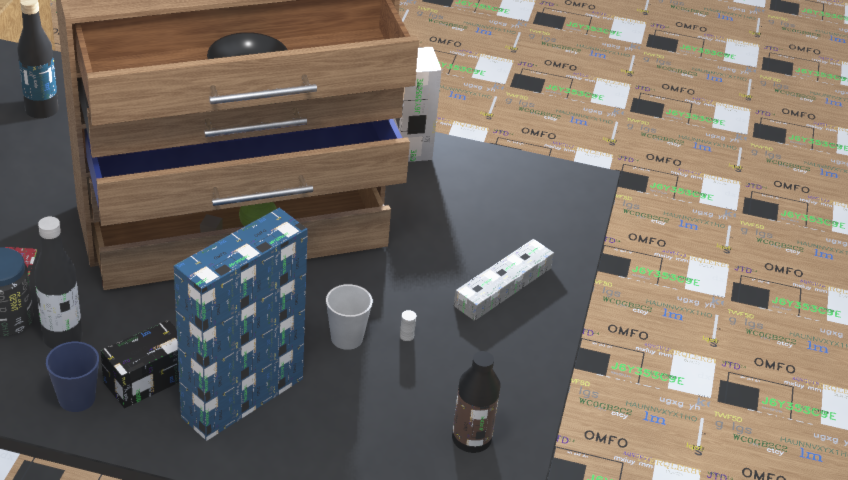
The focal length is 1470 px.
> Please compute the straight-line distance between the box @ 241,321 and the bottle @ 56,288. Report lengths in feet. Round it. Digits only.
1
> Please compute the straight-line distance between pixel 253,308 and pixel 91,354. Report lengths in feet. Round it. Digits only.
1
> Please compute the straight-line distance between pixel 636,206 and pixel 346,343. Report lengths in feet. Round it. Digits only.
6
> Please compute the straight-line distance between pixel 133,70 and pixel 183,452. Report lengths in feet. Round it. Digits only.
2
